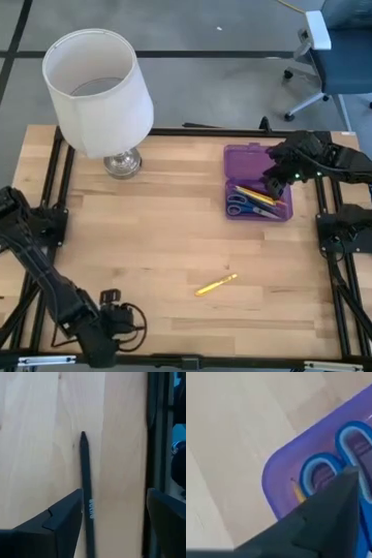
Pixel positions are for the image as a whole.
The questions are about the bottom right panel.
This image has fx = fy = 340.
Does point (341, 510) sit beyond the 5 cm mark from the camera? Yes
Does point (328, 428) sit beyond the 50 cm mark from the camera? No
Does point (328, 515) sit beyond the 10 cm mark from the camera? No
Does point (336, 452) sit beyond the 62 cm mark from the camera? No
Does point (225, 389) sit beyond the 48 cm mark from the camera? No
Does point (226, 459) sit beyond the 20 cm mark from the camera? Yes
